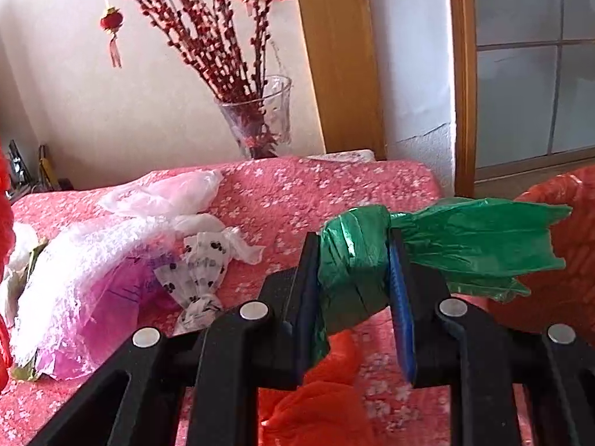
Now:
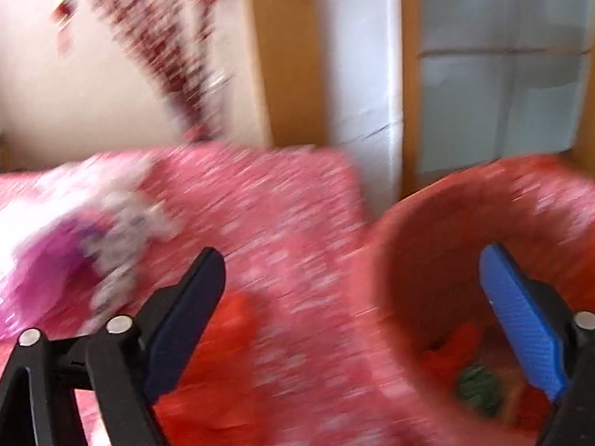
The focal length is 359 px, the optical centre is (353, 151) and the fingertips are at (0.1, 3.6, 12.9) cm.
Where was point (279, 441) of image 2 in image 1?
out of view
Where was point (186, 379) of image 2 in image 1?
[289, 422]
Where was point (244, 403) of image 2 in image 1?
[355, 441]
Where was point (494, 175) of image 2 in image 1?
[576, 183]
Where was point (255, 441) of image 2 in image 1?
out of view
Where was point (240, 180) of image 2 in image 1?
[322, 194]
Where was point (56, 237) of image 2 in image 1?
[125, 266]
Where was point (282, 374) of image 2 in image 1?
[391, 406]
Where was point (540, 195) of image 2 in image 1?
out of view
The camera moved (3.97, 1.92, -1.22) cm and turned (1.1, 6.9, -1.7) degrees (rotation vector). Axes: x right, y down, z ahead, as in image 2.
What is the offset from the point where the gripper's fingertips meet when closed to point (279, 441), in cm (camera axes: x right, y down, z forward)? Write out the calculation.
In image 1: out of view, so can't triangulate
Estimated depth ≈ 14.1 cm
Right of the camera ≈ -3.9 cm
Down from the camera ≈ 15.3 cm
From the fingertips = (right, down, depth) - fingertips = (-3.9, 15.3, 14.1) - (0.1, 3.6, 12.9) = (-4.0, 11.7, 1.2) cm
Between the fingers? no
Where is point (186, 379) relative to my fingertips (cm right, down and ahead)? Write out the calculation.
In image 1: (289, 422)
Lens distortion: too large to triangulate
Estimated depth ≈ 15.3 cm
Right of the camera ≈ -9.3 cm
Down from the camera ≈ 12.6 cm
From the fingertips = (right, down, depth) - fingertips = (-9.3, 12.6, 15.3) - (0.1, 3.6, 12.9) = (-9.4, 9.0, 2.4) cm
Between the fingers? no
